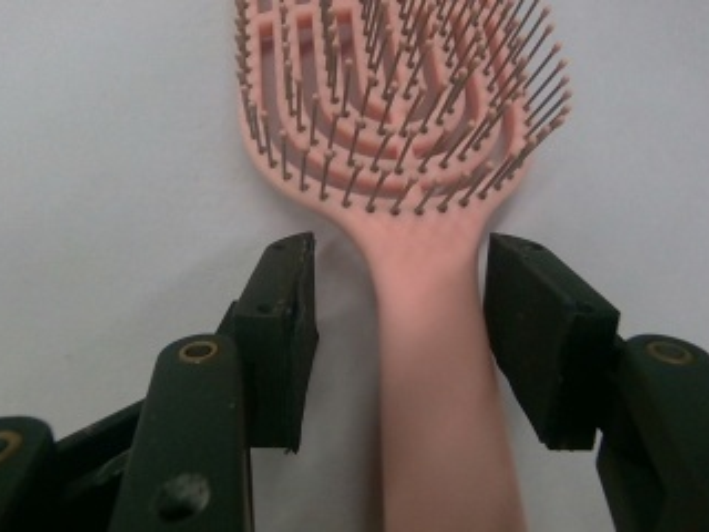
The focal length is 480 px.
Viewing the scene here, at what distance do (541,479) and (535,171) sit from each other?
75 mm

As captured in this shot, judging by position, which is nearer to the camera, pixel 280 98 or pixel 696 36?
pixel 280 98

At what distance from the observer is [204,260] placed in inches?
4.46

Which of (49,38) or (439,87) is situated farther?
(49,38)

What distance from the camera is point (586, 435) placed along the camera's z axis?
69 millimetres

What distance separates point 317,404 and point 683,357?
0.232ft

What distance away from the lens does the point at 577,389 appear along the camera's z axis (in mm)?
69

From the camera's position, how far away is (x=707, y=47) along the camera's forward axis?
0.139 m

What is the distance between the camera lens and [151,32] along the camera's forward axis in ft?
0.416

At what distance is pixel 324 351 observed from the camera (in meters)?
0.110

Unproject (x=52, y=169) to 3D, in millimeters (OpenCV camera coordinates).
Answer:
(-74, -23, 116)

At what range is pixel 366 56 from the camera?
101mm

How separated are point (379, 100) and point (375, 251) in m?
0.033

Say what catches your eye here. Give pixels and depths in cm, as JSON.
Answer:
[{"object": "pink hairbrush", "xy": [404, 134], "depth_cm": 9.4}]

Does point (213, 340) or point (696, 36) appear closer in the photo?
point (213, 340)

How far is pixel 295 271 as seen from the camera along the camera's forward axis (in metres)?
0.082

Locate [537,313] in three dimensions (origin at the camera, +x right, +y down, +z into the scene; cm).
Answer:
(2.9, 0.7, 7.5)

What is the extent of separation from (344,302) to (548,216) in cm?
5.7
